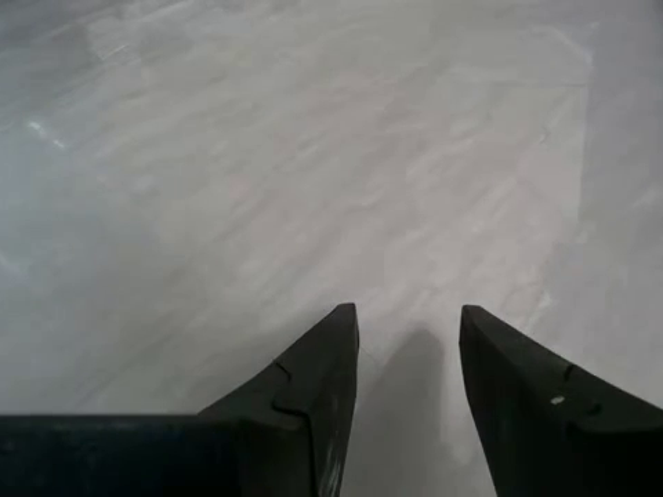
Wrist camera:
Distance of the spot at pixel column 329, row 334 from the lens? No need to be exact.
3in

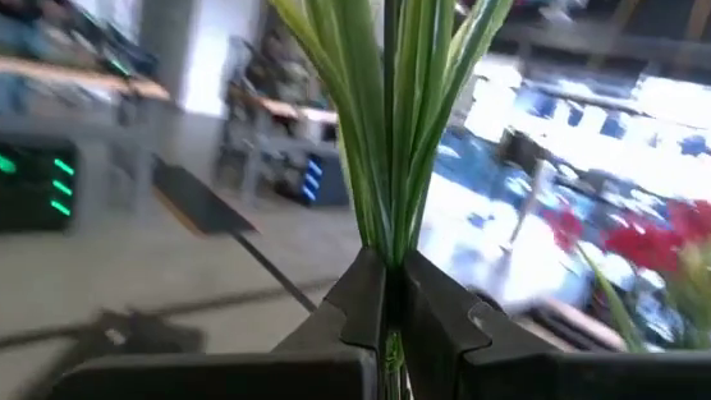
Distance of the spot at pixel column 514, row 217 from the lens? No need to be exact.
147in

